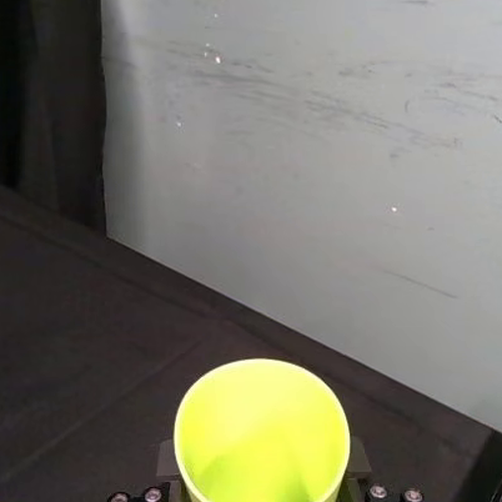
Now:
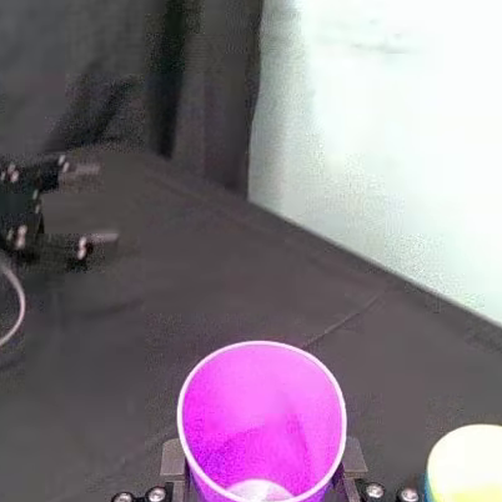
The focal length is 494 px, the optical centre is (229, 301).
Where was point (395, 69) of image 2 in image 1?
[234, 98]
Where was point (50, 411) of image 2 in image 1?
out of view
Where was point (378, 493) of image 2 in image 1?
on the gripper
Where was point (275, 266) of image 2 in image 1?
[112, 301]
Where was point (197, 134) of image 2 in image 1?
[47, 161]
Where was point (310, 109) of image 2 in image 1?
[162, 135]
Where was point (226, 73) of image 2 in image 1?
[70, 99]
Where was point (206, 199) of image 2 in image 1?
[47, 232]
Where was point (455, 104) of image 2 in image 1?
[289, 132]
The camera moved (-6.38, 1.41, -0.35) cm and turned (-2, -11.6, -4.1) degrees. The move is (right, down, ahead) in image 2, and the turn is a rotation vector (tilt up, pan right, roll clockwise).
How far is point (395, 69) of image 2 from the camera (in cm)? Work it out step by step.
Match in image 1: (234, 98)
Lens distortion: small
Corrected for the turn = (234, 98) rotated by (2, 11.6, 4.1) degrees = (352, 76)
Shift in x = 352 - 395 = -43 px
Pixels from centre = 352 - 229 = 123 px
Depth = (focal length * move right - pixels from centre * move ahead) / shift = (494 * (-6.38) - 123 * (-0.35)) / (-43) = (-3151.72 - (-43.05)) / (-43) = -3108.67 / (-43) = 72.3 cm
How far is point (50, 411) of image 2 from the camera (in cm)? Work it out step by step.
Match in image 1: out of view, so can't triangulate
Estimated depth ≈ 36.3 cm
